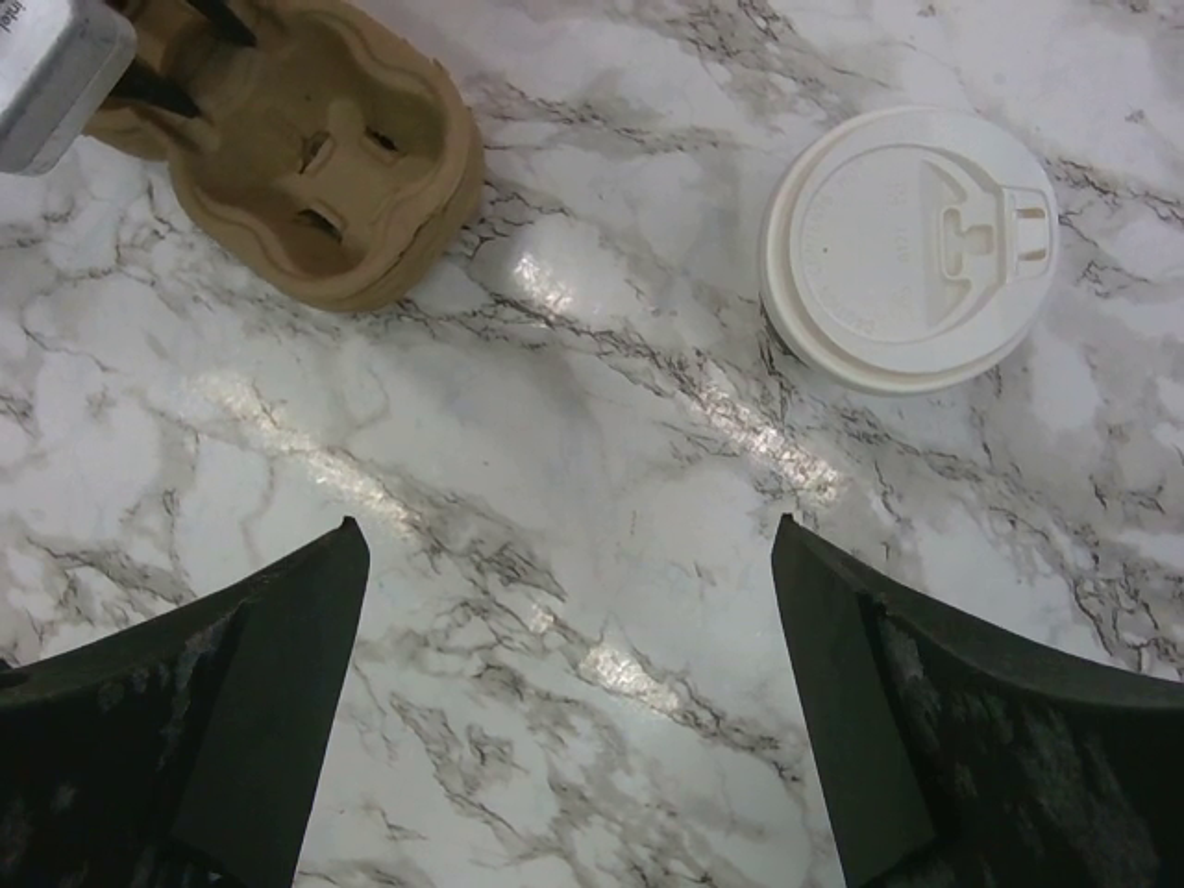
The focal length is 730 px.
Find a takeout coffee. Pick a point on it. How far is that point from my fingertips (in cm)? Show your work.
Where the fingertips would meet: pixel (567, 544), depth ≈ 14.9 cm
Takeout coffee: pixel (911, 246), depth ≈ 21.7 cm
Ahead = object depth − fingertip depth = 21.7 − 14.9 = 6.8 cm
Right of the fingertips ≈ 10.0 cm
Down from the fingertips ≈ -8.0 cm
Straight-line distance = √(ahead² + right² + down²) = √(6.8² + 10.0² + (-8.0)²) = 14.5 cm
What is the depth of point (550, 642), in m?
0.350
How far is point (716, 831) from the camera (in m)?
0.348
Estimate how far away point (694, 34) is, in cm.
33.2
